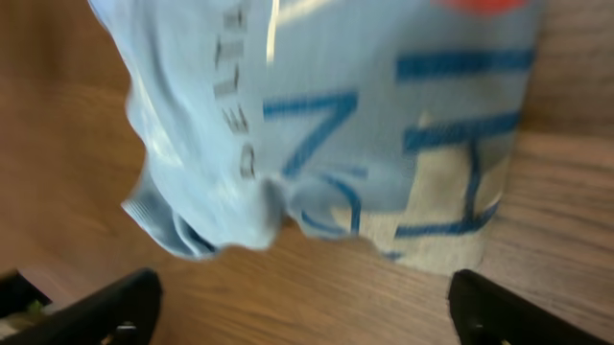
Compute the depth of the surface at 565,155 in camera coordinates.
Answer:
12.1 cm
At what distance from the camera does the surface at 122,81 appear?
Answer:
25.6 cm
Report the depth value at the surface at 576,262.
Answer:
13.0 cm
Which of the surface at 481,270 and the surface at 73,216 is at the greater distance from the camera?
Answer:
the surface at 73,216
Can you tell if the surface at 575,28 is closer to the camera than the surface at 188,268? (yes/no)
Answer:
yes
